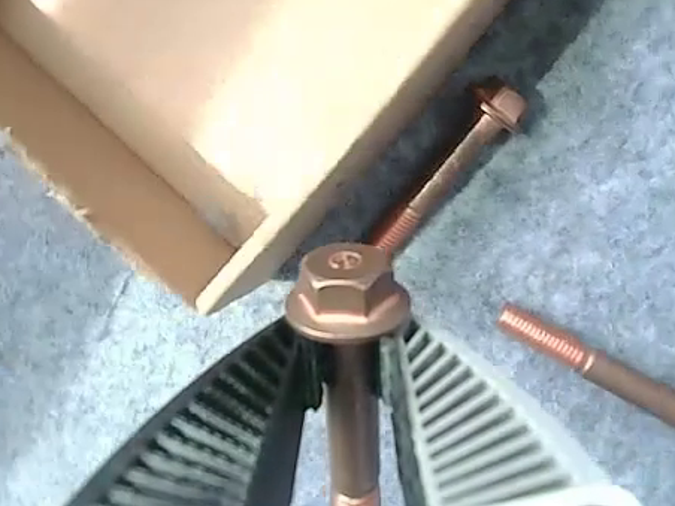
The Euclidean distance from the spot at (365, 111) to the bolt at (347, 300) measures 6 cm.
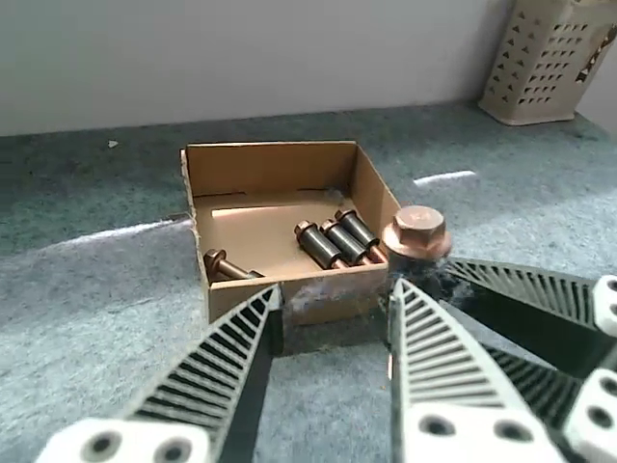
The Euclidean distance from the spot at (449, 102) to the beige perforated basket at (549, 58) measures 13 cm.
